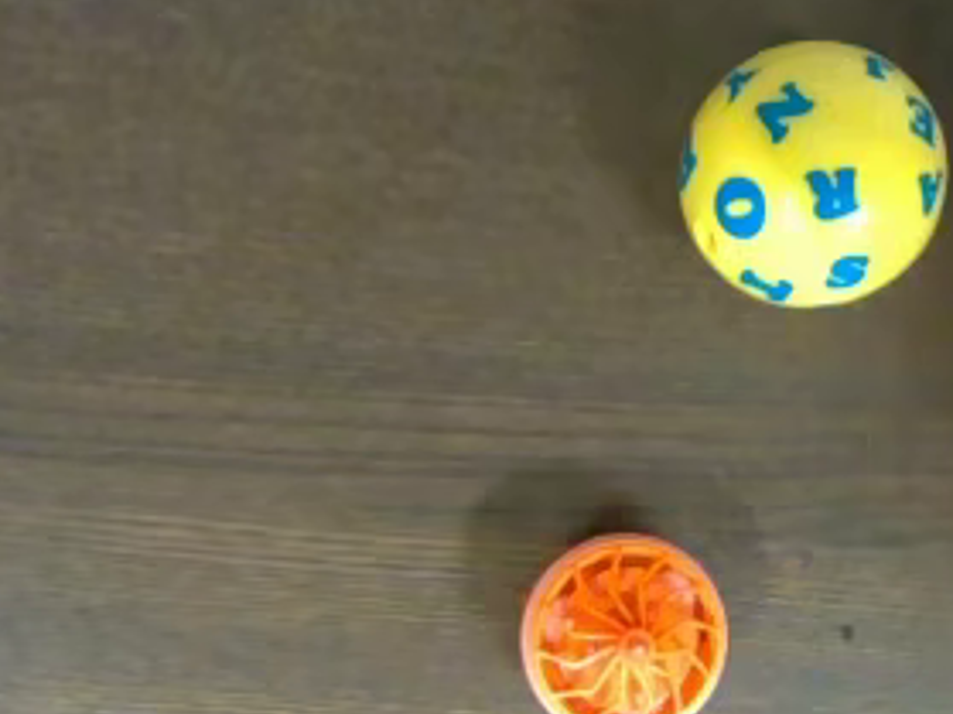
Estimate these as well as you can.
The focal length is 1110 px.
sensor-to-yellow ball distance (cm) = 25.2
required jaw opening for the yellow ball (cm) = 6.2
